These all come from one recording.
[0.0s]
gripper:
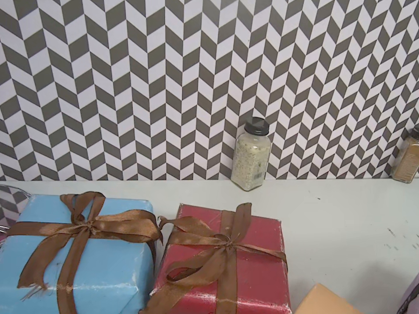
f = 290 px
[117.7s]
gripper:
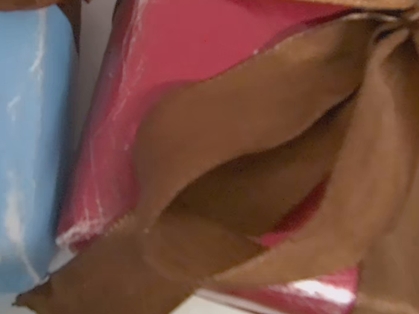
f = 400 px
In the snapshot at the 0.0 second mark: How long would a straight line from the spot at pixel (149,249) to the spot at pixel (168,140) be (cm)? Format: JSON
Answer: {"answer_cm": 26.0}
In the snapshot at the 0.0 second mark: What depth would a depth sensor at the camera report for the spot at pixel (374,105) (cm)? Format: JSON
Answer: {"answer_cm": 58.9}
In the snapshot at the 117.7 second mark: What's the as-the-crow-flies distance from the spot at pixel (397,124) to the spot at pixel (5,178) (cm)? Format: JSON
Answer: {"answer_cm": 8.8}
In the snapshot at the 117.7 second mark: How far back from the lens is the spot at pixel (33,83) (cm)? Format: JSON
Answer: {"answer_cm": 8.8}
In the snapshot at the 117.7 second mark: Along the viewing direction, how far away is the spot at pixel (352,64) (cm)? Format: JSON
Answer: {"answer_cm": 11.0}
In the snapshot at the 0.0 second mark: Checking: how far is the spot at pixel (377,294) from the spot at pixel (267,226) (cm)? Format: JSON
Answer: {"answer_cm": 19.5}
